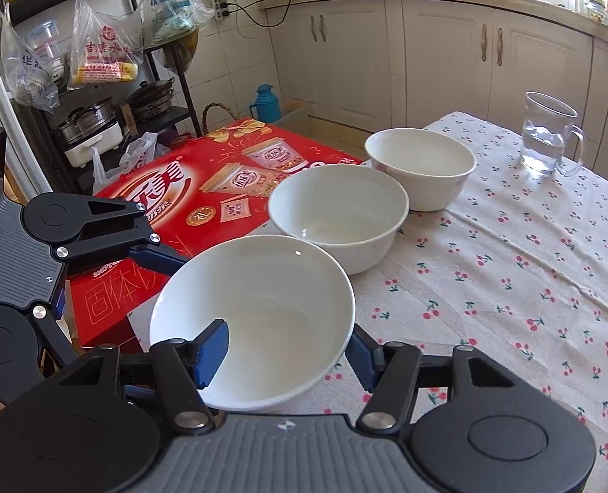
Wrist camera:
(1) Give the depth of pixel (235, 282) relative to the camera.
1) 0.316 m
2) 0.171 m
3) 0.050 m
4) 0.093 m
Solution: 2) 0.171 m
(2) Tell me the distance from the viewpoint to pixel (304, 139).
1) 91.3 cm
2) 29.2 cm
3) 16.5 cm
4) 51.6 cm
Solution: 4) 51.6 cm
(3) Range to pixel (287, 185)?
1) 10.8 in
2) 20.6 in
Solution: 1) 10.8 in
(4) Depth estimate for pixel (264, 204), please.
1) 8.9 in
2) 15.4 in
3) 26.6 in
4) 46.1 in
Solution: 2) 15.4 in
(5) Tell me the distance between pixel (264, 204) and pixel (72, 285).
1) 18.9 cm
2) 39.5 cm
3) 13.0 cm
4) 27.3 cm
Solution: 4) 27.3 cm
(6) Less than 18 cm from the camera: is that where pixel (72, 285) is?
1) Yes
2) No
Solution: 2) No
